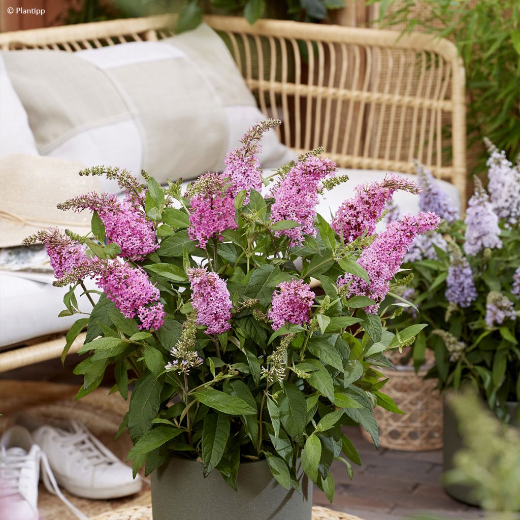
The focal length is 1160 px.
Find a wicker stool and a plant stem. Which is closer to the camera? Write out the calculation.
Wicker stool: at (415, 411), depth ≈ 304.6 cm
Plant stem: at (188, 412), depth ≈ 156.1 cm
Depths: 156.1 < 304.6
Answer: plant stem
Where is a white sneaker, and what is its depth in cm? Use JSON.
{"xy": [85, 463], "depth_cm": 266.0}
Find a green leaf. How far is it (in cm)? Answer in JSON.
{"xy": [144, 405], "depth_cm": 153.4}
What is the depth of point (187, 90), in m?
3.32
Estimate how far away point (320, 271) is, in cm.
153.8
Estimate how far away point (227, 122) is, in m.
3.37
